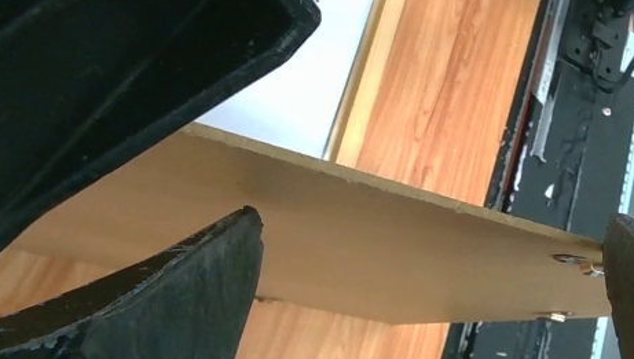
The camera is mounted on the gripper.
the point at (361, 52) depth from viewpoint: 45.2cm
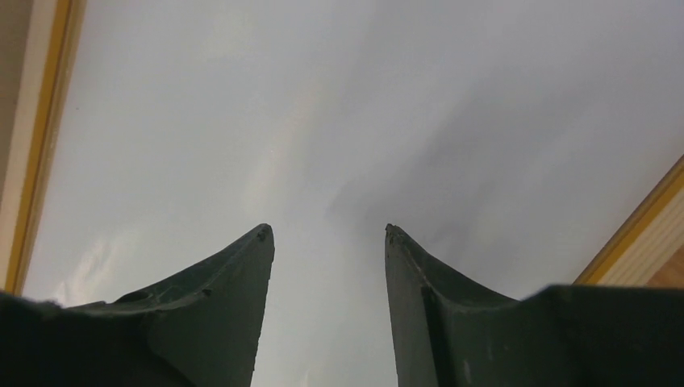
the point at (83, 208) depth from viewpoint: 23.4cm
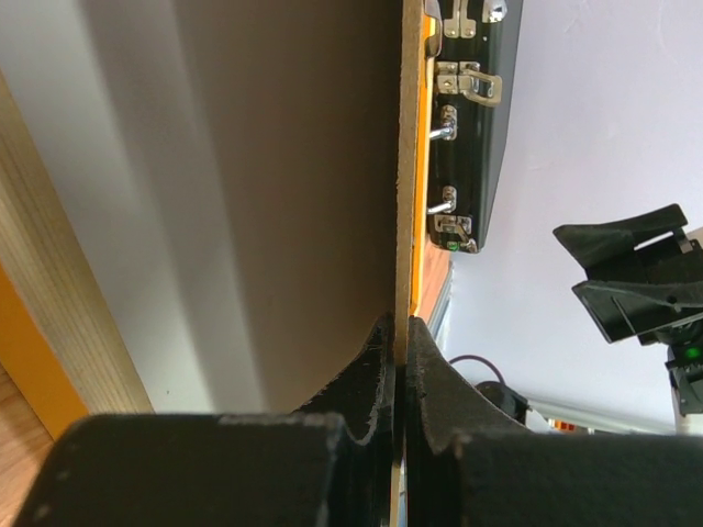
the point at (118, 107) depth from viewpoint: 11.6cm
